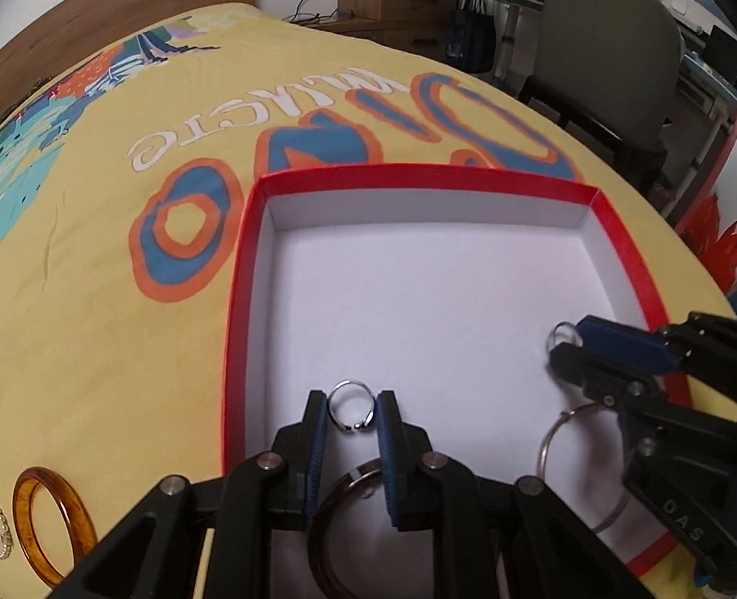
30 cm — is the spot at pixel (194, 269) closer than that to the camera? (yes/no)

Yes

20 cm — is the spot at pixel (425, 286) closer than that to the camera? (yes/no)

Yes

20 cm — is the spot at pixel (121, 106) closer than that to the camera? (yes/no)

No

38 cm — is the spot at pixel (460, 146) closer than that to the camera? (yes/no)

Yes

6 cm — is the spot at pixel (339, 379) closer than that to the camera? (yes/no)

No

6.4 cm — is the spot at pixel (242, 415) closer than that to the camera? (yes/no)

No

